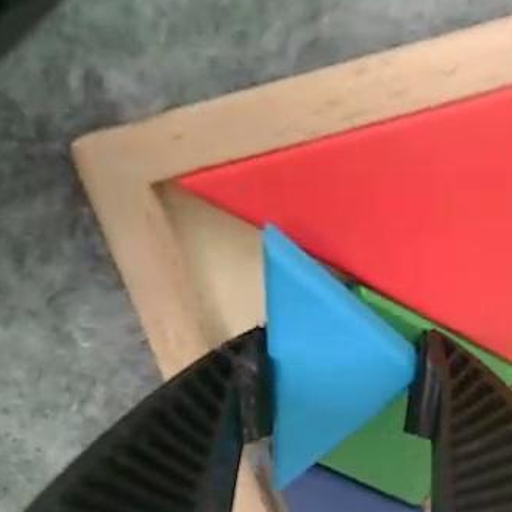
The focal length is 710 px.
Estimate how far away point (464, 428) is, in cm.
9.8
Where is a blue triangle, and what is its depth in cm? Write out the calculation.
Pixel: (342, 364)
Edges: (271, 356), (413, 349)
Size in pixels = √((413 − 271)² + (356 − 349)²) = 142 px
True size ≈ 2.3 cm
Depth = focal length × true size ÷ size in pixels = 710 × 2.3 ÷ 142 = 11.5 cm
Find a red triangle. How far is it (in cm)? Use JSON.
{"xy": [475, 209], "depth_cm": 11.8}
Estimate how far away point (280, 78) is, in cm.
12.1
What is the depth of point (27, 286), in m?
0.127
